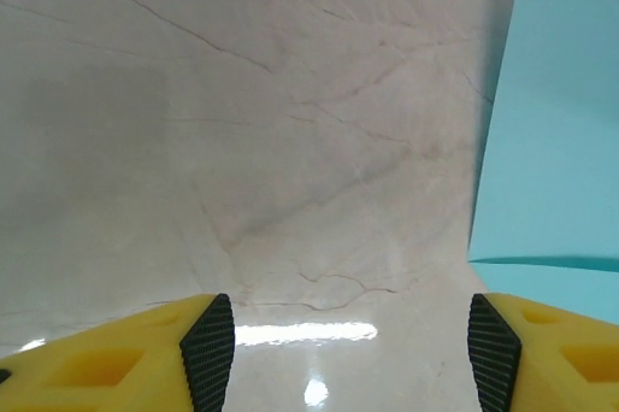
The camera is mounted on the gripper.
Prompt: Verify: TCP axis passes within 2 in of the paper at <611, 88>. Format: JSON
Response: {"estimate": false}

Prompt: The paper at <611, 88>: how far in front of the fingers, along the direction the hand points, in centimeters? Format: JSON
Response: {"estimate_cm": 10.2}

